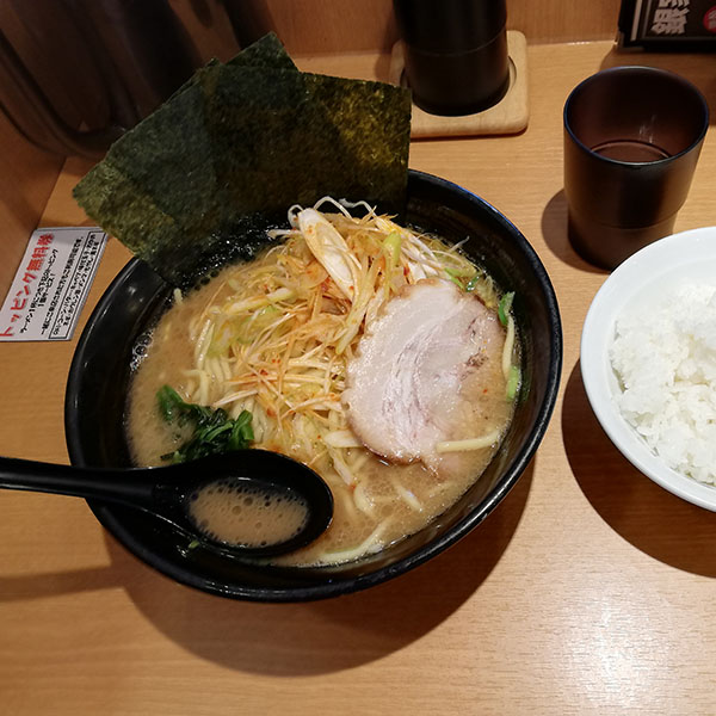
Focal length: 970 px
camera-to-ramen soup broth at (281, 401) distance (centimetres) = 44.6
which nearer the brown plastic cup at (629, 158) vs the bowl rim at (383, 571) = bowl rim
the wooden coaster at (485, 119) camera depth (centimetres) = 55.8
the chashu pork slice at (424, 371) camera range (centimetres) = 45.0
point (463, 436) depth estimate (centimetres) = 43.5
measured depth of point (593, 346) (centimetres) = 42.1
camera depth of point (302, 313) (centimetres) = 46.9
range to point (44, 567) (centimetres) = 46.7
